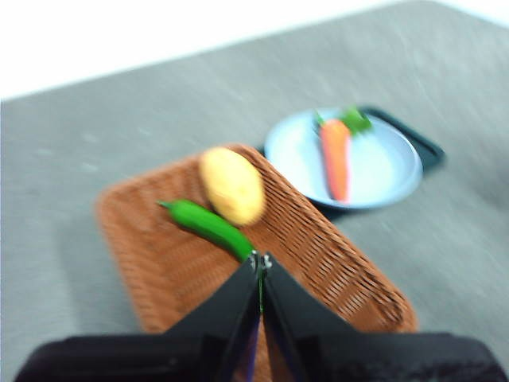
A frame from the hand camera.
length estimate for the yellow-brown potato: 3.6 in.
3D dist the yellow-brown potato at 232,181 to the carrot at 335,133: 7.7 in.
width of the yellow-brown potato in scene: 2.5 in.
